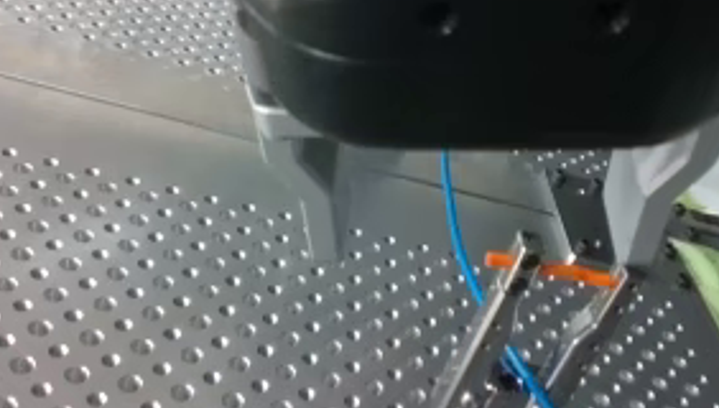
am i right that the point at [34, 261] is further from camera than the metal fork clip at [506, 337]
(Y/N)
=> Y
